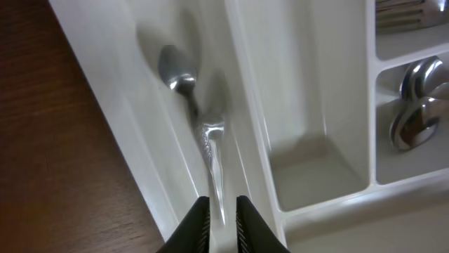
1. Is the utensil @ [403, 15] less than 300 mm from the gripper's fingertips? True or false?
True
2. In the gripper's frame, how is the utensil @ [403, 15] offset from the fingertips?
139 mm to the right, 73 mm up and 126 mm forward
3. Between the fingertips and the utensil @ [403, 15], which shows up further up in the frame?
The utensil @ [403, 15]
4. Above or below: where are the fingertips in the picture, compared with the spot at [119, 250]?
Above
